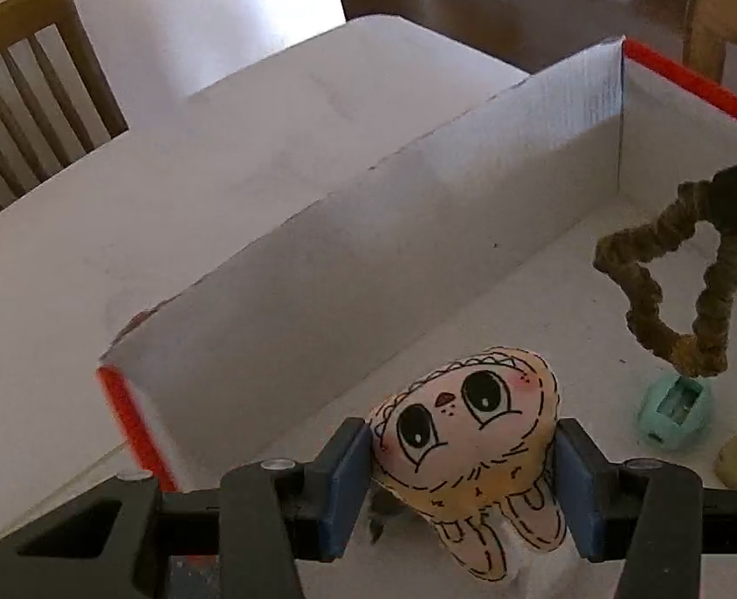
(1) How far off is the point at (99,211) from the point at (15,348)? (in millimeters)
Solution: 127
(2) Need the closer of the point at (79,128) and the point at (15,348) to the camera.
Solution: point at (15,348)
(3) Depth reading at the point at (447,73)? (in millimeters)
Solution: 483
